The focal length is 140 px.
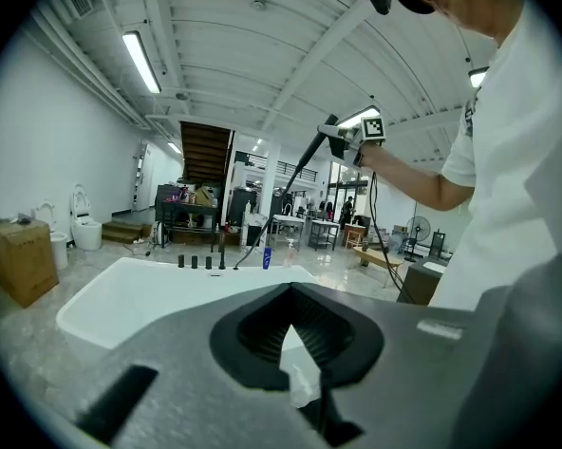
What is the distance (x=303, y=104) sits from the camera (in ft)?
6.78

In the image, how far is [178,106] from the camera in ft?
7.07

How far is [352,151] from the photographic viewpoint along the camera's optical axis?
14.03 inches

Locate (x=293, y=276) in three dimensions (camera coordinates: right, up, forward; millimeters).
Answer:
(101, -420, 1118)

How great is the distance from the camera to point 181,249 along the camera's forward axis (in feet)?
8.01

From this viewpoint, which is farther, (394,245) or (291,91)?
(394,245)

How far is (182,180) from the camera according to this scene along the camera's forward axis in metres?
3.33

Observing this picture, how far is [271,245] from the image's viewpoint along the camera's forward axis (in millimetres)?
3708

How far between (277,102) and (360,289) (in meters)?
3.38

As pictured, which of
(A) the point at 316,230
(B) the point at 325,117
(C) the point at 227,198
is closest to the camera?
(B) the point at 325,117

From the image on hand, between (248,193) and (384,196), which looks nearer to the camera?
(248,193)

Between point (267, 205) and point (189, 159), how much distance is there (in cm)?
294.7

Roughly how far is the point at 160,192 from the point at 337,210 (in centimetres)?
562.9

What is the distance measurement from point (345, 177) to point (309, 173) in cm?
146.9

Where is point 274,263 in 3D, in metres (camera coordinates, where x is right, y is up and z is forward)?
(-0.118, -0.744, 2.701)

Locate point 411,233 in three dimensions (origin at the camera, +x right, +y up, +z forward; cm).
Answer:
(500.8, -41.2, 437.3)

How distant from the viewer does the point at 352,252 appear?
401.5 cm

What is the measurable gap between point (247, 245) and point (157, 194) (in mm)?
2293

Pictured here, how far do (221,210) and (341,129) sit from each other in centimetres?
351.2

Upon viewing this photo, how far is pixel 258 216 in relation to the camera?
2.90 metres

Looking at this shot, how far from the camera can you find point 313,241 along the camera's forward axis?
4.20 metres

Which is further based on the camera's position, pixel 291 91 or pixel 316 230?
pixel 316 230

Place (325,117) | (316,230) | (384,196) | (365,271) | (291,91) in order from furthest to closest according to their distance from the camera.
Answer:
(384,196)
(316,230)
(365,271)
(325,117)
(291,91)
